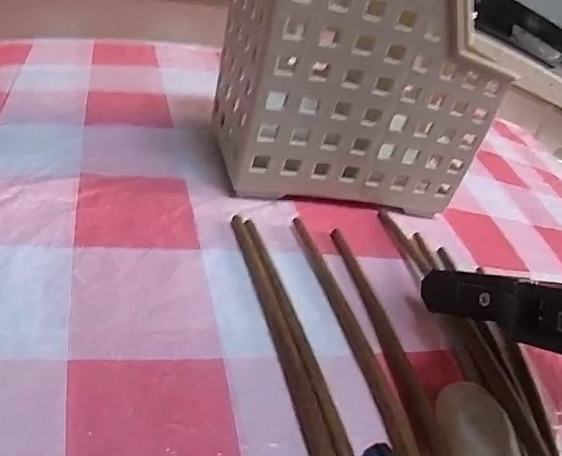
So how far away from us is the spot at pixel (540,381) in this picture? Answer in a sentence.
From the lens, the spot at pixel (540,381) is about 21.4cm away.
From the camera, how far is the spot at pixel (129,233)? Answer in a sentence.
The camera sees the spot at pixel (129,233) at a depth of 20.5cm.
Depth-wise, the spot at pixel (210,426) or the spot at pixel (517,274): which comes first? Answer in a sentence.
Of the spot at pixel (210,426) and the spot at pixel (517,274), the lower depth value goes to the spot at pixel (210,426).
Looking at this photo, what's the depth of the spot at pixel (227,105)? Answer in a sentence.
The spot at pixel (227,105) appears at a camera distance of 25.9cm.
